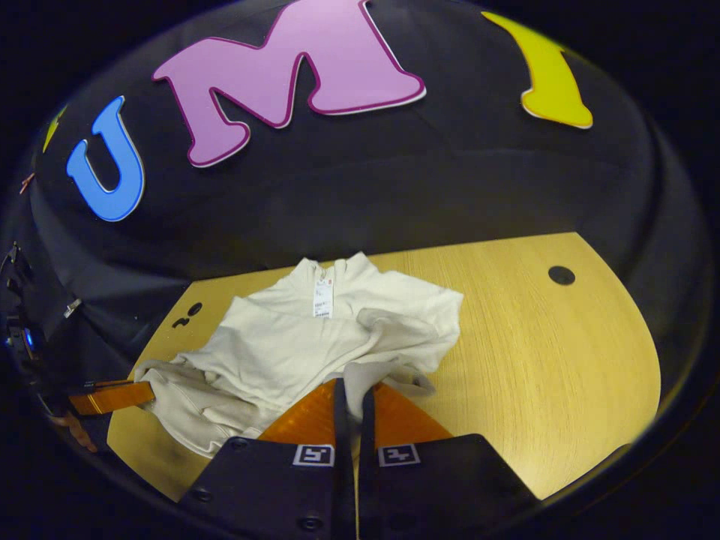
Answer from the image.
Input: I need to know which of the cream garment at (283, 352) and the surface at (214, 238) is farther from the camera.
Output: The surface at (214, 238) sits farther back.
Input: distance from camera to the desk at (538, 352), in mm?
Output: It's about 252 millimeters away.
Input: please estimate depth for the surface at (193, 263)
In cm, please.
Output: 56.4 centimeters or so.
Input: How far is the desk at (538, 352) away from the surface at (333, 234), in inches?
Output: Estimated: 17.3 inches.
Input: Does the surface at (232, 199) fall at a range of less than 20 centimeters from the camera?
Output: no
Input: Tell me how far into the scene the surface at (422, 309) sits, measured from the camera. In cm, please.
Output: The surface at (422, 309) sits about 37.0 centimeters away.
